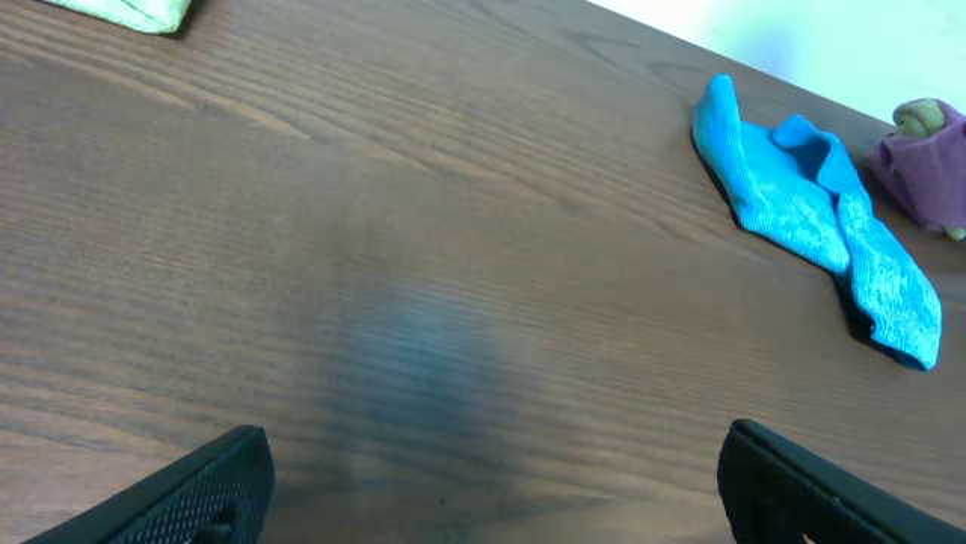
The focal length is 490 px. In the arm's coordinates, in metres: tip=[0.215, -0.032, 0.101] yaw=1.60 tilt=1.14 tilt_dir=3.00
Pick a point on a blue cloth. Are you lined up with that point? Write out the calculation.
Blue cloth: pixel (782, 168)
Spot straight below the gripper: (369, 540)
Offset right in the image ≈ 0.315 m
Offset up in the image ≈ 0.311 m
Image right, in the arm's axes = (cos(yaw), sin(yaw)) = (cos(1.60), sin(1.60)) = (-0.029, 1.000)
Image up, in the arm's axes = (-sin(yaw), cos(yaw)) = (-1.000, -0.029)
Move = offset right * image right + offset up * image up = 0.315 * (-0.029, 1.000) + 0.311 * (-1.000, -0.029) = (-0.320, 0.306) m
New position = tip + move = (0.215, -0.032) + (-0.320, 0.306) = (-0.105, 0.274) m
Distance to move = sqrt((-0.320)^2 + 0.306^2) = 0.443 m
Lined up (within 0.02 m)? 0.443 >= 0.02, so no
